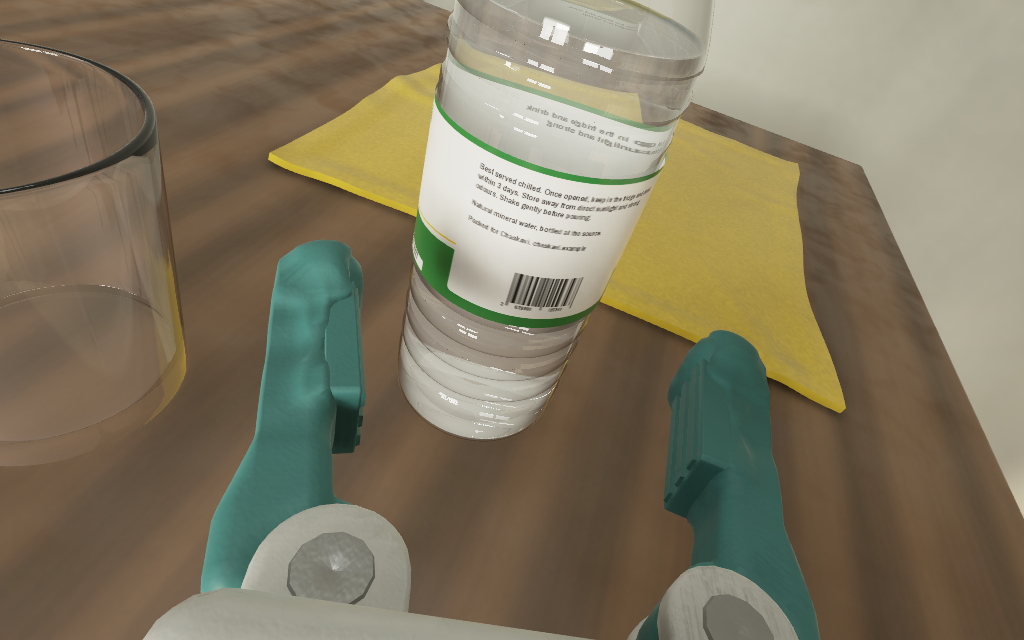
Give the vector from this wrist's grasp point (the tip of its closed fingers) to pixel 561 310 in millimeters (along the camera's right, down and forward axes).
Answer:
(11, -4, 32)

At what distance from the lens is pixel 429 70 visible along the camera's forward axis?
445 millimetres

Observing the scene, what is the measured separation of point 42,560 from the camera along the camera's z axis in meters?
0.140

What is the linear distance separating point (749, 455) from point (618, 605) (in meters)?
0.098

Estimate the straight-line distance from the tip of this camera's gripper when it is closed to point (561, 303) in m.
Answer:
0.032

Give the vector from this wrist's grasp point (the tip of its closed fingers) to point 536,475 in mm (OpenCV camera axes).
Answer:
(6, 55, 72)

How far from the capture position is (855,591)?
0.192 m

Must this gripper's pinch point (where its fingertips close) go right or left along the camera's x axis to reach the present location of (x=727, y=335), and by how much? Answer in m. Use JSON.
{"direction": "right", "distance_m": 0.043}

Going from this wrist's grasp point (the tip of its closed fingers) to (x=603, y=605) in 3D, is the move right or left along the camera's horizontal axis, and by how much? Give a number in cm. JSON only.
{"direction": "right", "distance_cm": 2.5}

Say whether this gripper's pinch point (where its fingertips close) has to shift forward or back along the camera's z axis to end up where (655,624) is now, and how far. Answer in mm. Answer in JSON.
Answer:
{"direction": "back", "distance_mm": 52}

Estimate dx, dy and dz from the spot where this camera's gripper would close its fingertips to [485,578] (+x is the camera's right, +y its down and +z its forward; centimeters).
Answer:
(-1.1, 7.8, 4.1)

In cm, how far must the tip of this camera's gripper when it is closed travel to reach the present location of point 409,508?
8.7

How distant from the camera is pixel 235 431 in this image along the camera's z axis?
17.9cm

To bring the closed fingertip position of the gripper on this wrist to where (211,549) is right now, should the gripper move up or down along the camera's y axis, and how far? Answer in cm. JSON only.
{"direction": "down", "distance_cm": 2.5}

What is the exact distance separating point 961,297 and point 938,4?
1.585 feet

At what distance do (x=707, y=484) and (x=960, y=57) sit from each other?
96.1 centimetres

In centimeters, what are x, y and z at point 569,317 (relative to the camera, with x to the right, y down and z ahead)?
(1.7, -0.1, 16.0)

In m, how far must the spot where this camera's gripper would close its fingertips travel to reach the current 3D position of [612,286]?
0.170

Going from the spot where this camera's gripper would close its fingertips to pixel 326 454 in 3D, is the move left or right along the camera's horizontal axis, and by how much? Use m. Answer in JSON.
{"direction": "left", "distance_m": 0.029}

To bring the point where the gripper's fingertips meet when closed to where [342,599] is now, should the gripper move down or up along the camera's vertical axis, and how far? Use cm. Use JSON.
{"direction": "down", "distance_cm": 2.9}
